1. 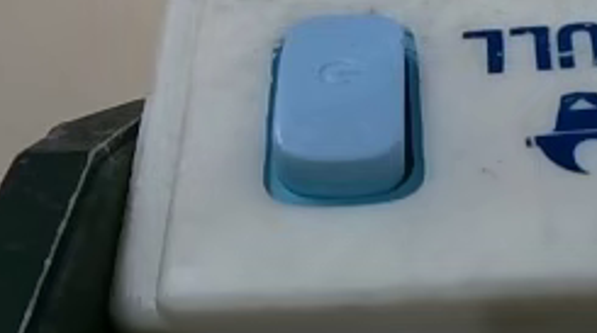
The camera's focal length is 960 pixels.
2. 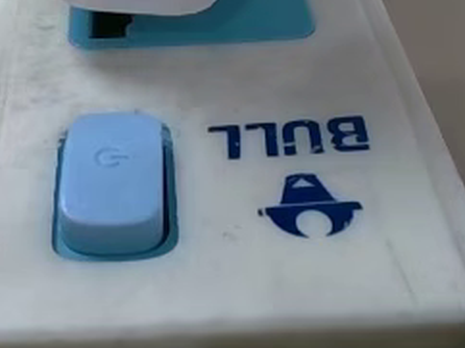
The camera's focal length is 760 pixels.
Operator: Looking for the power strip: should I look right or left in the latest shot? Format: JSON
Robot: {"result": "right"}
